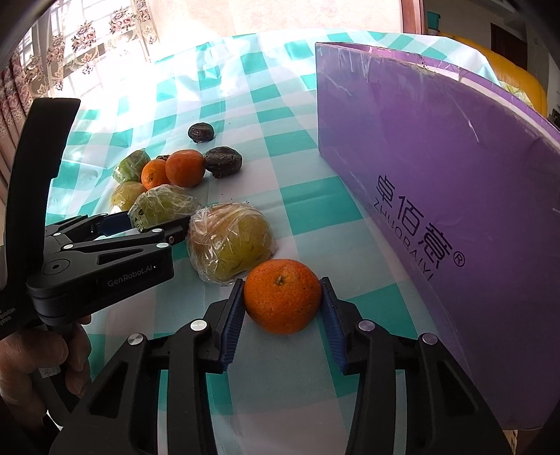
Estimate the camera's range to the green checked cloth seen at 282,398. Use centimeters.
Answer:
9.0
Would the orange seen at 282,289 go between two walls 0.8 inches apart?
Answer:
No.
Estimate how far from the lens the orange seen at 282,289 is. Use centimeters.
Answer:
9.8
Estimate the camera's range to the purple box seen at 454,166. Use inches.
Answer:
2.2
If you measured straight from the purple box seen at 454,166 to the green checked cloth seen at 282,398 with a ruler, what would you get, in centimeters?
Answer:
13.2
